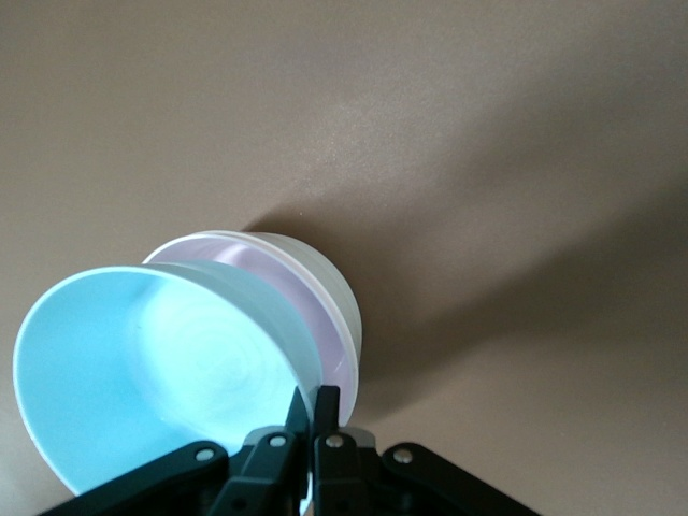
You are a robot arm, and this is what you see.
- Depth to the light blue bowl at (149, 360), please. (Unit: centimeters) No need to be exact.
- Approximately 19 cm
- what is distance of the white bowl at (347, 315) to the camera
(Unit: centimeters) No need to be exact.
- Approximately 20 cm
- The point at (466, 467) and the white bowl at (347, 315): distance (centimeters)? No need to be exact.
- Approximately 11 cm
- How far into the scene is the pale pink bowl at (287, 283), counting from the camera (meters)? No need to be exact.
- Approximately 0.20 m
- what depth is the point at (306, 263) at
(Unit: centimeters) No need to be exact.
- Approximately 20 cm
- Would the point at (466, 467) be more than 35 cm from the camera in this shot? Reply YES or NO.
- NO
